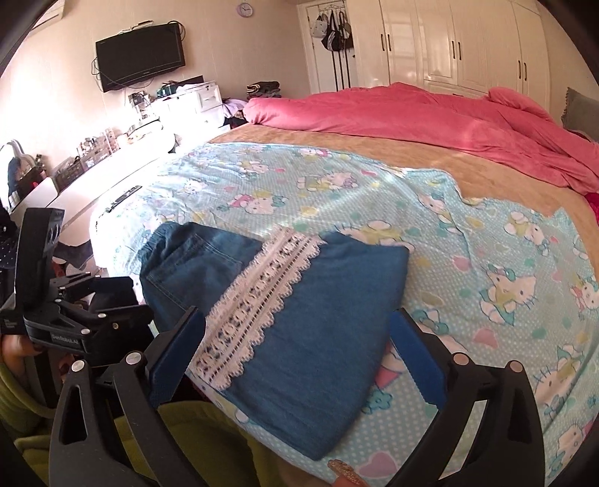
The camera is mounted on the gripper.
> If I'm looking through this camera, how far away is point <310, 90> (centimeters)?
That's 307.6 cm.
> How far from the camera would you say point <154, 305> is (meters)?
Approximately 0.236 m.
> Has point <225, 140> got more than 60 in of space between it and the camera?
No
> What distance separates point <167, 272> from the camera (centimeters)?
27.0 cm or so.
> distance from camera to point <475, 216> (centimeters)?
Approximately 31.4 cm.
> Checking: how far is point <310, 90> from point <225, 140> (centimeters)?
~303.8 cm
